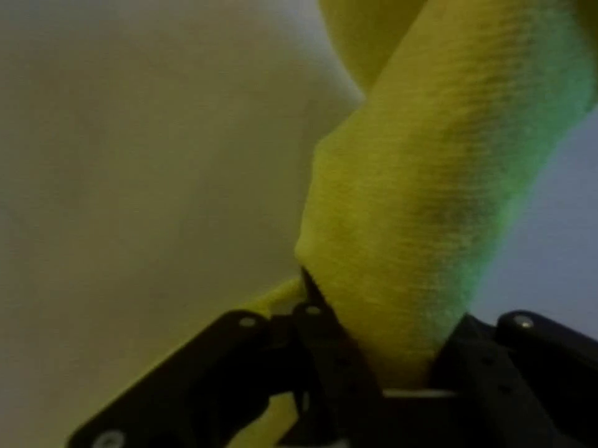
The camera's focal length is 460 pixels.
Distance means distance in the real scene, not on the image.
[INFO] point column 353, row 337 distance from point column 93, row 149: 121 mm
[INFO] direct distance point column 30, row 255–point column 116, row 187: 50 mm
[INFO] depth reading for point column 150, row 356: 197 mm
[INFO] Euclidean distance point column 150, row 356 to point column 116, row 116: 103 mm
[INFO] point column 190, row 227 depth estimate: 182 mm
